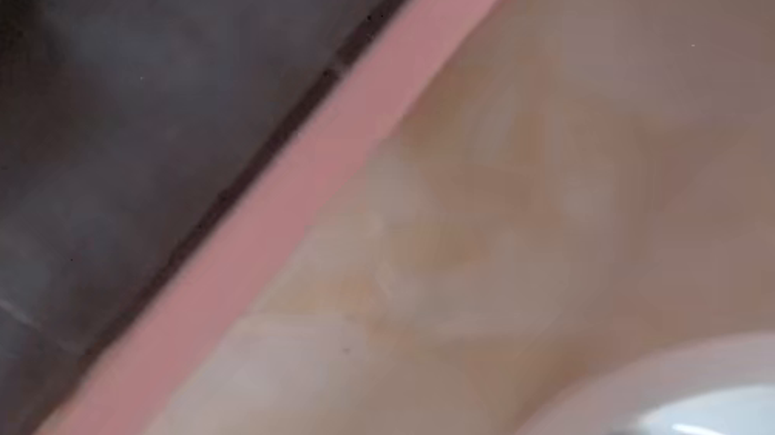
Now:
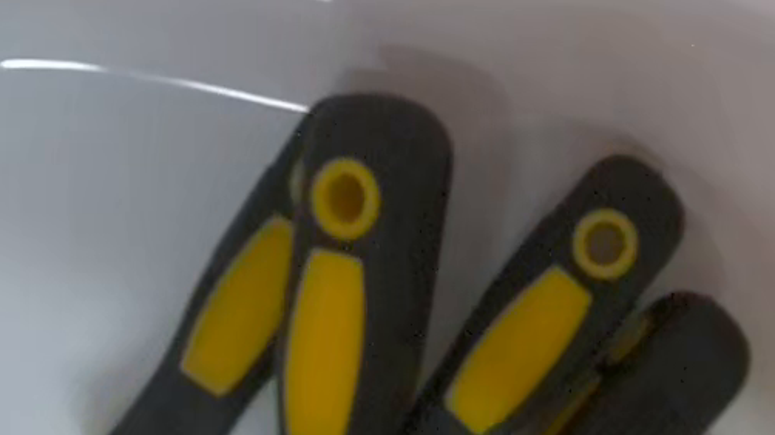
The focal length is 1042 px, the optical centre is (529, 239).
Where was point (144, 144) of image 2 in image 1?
out of view
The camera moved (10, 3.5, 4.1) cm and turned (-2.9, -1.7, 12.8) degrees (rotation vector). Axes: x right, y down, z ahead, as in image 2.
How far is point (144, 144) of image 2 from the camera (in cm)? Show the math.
In image 1: out of view, so can't triangulate
Depth by eye ≈ 14.4 cm
